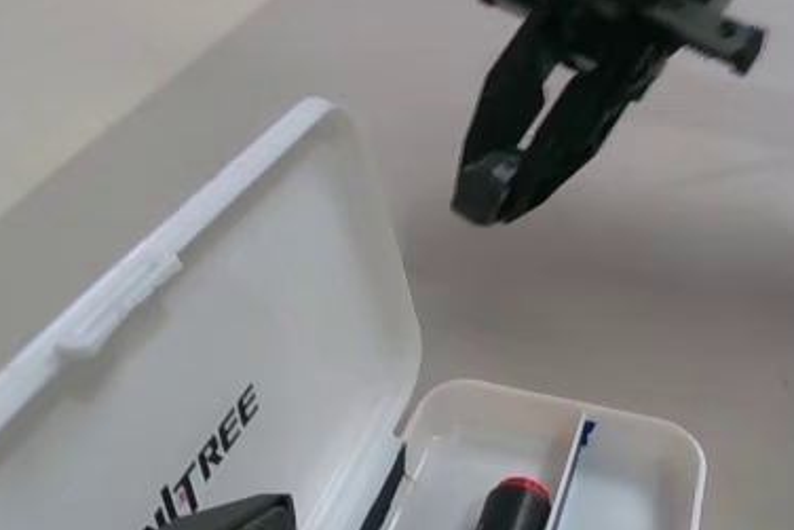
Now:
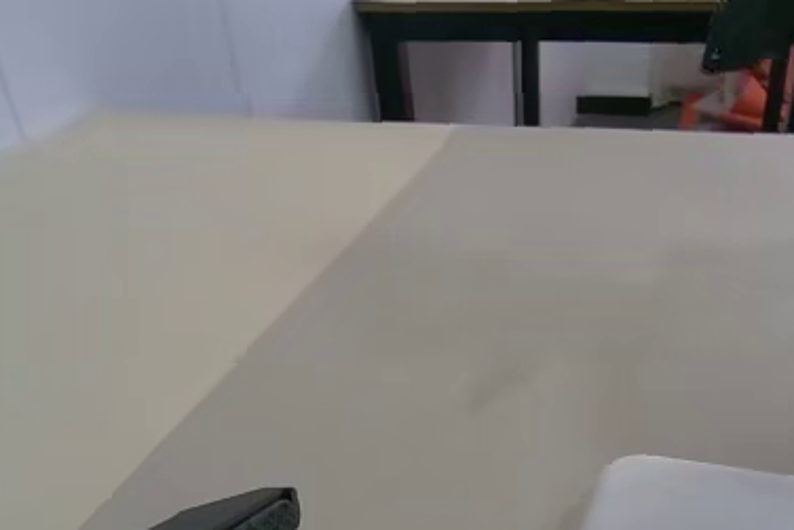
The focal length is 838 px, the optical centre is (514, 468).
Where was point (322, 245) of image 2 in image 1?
[143, 61]
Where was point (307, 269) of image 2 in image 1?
[117, 85]
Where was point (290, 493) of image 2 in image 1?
on the gripper
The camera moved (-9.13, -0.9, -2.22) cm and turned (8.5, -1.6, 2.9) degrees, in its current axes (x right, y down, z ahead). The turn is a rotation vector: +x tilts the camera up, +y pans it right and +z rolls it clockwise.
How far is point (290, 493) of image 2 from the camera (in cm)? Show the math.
Same point in image 1: it moves with the camera, so can't triangulate
Depth by eye ≈ 10.2 cm
